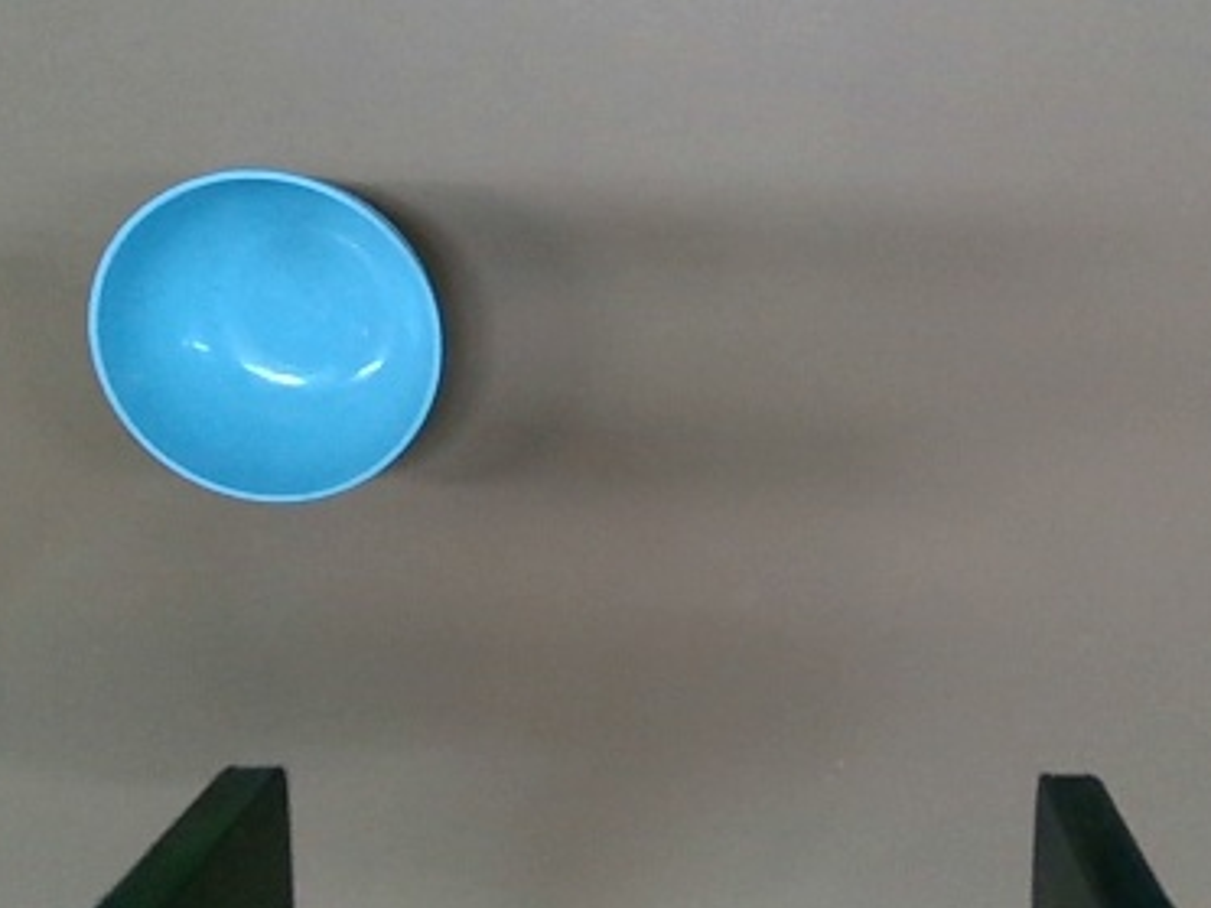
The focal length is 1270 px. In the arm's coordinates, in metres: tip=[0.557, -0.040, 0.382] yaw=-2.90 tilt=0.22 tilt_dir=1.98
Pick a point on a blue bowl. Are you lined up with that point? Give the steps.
Blue bowl: at (265, 323)
Going straight down, the gripper lands at: (688, 198)
Gap right in the picture ~ -0.184 m
Gap up in the picture ~ -0.049 m
Picture right, in the arm's axes = (cos(yaw), sin(yaw)) = (cos(-2.90), sin(-2.90)) = (-0.971, -0.239)
Picture up, in the arm's axes = (-sin(yaw), cos(yaw)) = (0.239, -0.971)
Move = gap right * picture right + gap up * picture up = -0.184 * (-0.971, -0.239) + (-0.049) * (0.239, -0.971) = (0.167, 0.092) m
Target = tip + move = (0.557, -0.040) + (0.167, 0.092) = (0.724, 0.052) m
Length of the move = sqrt(0.167**2 + 0.092**2) = 0.191 m
Lined up (within 0.02 m)? 0.191 >= 0.02, so no
